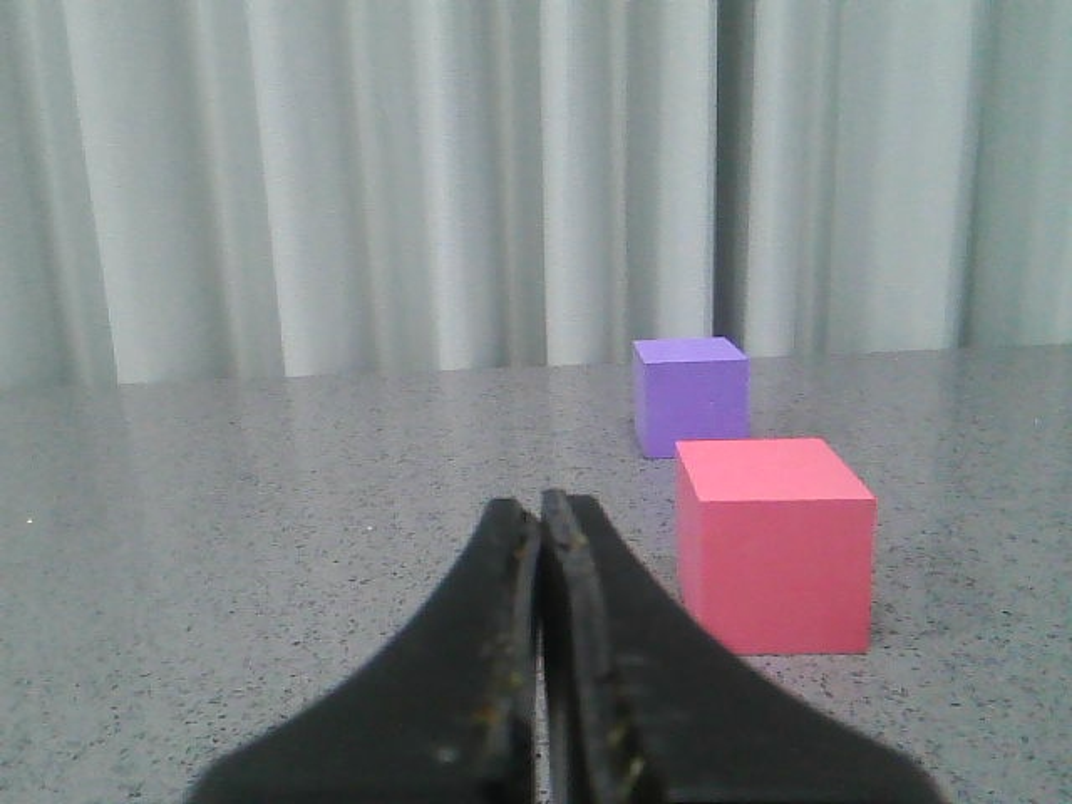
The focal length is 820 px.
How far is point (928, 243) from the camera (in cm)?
70.8
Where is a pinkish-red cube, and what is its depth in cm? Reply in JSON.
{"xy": [776, 518], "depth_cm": 28.6}
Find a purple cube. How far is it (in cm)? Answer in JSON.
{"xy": [690, 381], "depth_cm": 48.1}
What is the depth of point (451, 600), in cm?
8.9
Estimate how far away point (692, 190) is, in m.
0.697
